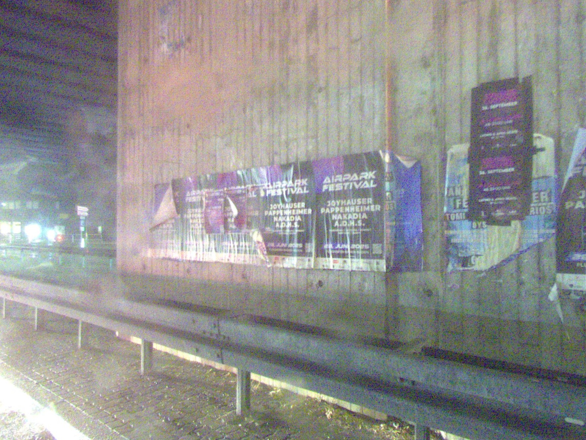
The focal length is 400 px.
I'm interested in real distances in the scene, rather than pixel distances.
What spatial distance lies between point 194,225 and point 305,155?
4.80 feet

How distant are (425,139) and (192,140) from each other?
2389 mm

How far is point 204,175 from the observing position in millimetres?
3981

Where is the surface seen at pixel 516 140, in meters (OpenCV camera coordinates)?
(1.27, -0.44, 2.31)

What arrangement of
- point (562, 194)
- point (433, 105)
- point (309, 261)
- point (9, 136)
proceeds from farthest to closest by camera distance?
point (9, 136)
point (309, 261)
point (433, 105)
point (562, 194)

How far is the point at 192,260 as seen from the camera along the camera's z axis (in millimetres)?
4032

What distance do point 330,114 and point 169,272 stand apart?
243 cm

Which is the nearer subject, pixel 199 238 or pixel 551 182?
pixel 551 182

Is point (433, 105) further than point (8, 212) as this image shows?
No

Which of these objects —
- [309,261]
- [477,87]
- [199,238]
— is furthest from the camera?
[199,238]

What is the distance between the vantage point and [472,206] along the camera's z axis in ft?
8.07

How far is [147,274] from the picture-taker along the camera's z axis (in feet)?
14.9

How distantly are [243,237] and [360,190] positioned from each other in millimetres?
1250

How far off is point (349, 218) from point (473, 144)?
3.10ft

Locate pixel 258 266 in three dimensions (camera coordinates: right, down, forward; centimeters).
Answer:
(-31, 39, 348)

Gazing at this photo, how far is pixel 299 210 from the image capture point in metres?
3.24

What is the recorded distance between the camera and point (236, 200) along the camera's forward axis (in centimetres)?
363

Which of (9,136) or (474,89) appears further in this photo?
(9,136)

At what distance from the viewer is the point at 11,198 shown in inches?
2215

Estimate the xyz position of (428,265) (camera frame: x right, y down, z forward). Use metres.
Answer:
(0.89, 0.29, 2.64)

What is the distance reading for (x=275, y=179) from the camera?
3379 mm

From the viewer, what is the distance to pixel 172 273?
4.19m

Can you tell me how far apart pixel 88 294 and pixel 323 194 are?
24.7 ft
